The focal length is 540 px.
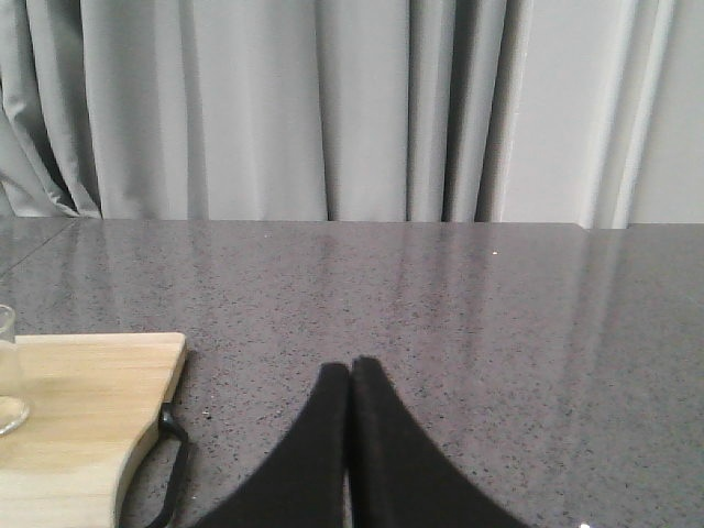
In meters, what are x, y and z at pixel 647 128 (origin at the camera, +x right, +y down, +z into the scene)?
(0.375, -0.160, 0.700)

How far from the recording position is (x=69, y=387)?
0.334m

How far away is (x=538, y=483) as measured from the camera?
0.982ft

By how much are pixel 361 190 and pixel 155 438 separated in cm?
47.8

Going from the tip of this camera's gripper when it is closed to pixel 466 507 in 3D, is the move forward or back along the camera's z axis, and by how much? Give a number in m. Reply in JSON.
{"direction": "back", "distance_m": 0.051}

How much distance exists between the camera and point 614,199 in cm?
73.8

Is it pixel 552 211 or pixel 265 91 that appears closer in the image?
pixel 265 91

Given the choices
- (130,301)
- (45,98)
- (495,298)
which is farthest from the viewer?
(45,98)

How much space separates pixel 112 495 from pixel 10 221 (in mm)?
553

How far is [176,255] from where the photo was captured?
1.954 ft

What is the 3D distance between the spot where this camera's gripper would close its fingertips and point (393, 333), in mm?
335

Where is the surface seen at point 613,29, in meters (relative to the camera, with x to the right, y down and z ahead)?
(0.316, -0.274, 0.667)

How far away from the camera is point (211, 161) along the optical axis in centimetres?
71.9

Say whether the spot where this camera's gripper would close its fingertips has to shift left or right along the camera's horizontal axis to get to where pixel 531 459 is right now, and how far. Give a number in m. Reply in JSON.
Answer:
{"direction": "right", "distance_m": 0.102}

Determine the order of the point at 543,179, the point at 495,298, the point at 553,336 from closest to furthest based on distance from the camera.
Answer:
the point at 553,336
the point at 495,298
the point at 543,179

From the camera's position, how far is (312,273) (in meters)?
0.563

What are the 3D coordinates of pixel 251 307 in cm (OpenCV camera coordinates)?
(-9.4, 5.0, 48.5)

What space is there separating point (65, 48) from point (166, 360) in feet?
1.494

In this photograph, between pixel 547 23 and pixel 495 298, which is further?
pixel 547 23

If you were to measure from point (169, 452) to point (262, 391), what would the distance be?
2.95 inches

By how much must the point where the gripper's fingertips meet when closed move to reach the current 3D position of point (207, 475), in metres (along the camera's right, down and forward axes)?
(-0.081, 0.090, 0.178)

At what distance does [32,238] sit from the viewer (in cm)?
63.0

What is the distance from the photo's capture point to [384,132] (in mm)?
699

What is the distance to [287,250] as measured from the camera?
2.041ft

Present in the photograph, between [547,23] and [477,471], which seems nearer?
[477,471]

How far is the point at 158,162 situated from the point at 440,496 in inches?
27.99

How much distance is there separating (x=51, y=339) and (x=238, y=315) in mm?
142
